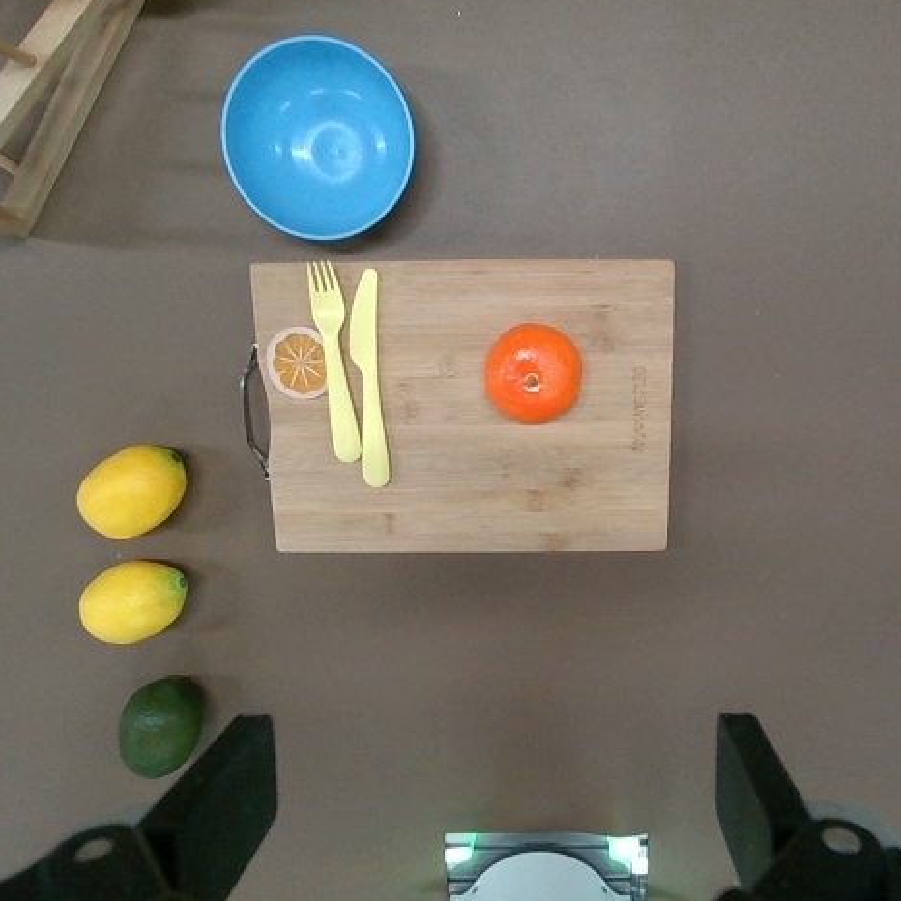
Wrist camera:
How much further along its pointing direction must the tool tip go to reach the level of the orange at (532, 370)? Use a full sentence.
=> Projected onto the approach axis, the distance from the fingertips to the orange at (532, 370) comes to 0.390 meters.
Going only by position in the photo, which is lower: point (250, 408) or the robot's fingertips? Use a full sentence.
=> The robot's fingertips are lower in the photo.
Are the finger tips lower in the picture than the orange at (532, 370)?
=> Yes.
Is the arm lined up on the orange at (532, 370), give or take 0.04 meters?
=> No.
